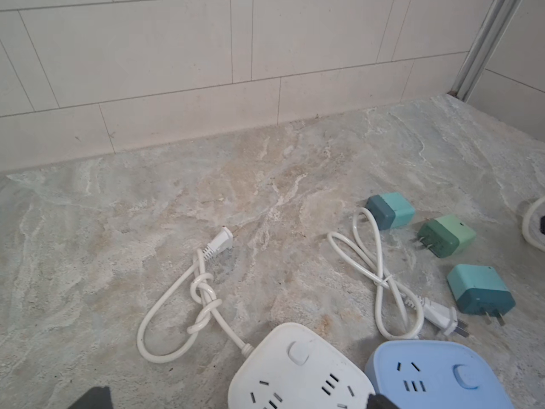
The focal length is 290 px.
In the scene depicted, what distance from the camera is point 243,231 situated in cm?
37.5

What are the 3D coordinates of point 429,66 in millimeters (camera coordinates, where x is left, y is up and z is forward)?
(-341, 281, 716)

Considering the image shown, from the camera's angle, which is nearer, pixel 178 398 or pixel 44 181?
pixel 178 398

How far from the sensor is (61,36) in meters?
0.403

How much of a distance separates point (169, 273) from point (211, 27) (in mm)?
382

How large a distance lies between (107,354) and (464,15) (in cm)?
84.5

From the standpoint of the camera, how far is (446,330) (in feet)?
0.920

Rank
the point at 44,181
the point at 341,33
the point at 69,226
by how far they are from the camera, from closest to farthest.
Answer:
the point at 69,226
the point at 44,181
the point at 341,33

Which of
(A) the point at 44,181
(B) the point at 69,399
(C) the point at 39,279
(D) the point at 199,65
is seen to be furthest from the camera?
(D) the point at 199,65

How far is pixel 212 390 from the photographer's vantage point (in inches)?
9.09

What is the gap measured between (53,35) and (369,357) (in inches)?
21.74

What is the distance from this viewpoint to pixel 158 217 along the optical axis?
38.1 cm

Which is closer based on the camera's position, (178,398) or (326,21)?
(178,398)

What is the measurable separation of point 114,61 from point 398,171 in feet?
1.590

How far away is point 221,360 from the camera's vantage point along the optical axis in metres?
0.251

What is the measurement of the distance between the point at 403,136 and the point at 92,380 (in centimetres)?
60.1

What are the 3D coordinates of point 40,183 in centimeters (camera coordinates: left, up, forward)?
(36.7, 3.2, 41.4)

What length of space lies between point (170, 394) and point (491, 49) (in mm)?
873

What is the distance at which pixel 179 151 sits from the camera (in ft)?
1.653

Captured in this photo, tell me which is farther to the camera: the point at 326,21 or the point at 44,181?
the point at 326,21

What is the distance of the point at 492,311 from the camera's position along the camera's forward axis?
1.016 ft

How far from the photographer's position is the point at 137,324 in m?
0.266

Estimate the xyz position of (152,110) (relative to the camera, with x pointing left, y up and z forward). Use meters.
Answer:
(0.221, 0.157, 0.511)
